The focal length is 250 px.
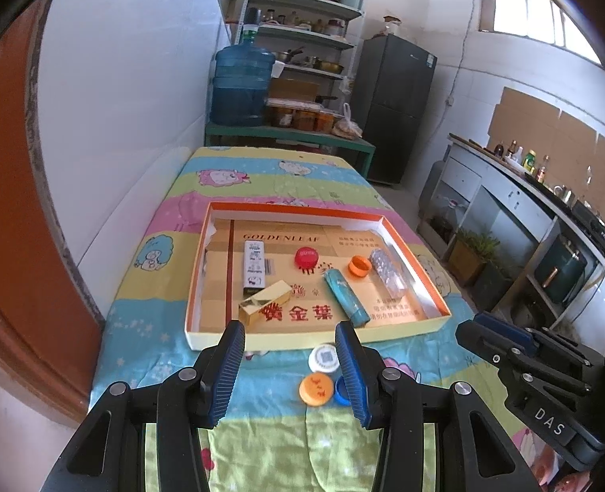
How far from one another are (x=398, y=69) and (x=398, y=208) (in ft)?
4.109

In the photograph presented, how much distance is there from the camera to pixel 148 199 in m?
0.335

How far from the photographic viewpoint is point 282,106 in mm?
1005

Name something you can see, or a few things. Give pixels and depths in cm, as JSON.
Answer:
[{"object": "tray", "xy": [296, 340], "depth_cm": 21.1}]

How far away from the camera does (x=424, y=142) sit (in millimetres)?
2095

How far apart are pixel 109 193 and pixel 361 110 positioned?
2.182 meters

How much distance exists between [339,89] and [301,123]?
121.3 cm

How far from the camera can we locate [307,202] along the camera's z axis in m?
0.477

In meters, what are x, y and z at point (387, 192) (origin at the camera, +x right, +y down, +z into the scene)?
(0.801, -0.510, 2.185)

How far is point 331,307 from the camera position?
277 millimetres

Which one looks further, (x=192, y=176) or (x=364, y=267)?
(x=192, y=176)

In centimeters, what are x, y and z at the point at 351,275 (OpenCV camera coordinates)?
(6.7, 3.9, 32.6)

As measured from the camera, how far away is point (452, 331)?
281 mm

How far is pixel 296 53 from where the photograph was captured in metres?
1.658

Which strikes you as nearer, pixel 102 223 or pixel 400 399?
pixel 400 399

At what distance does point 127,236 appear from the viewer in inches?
10.19

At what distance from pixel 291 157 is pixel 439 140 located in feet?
6.368
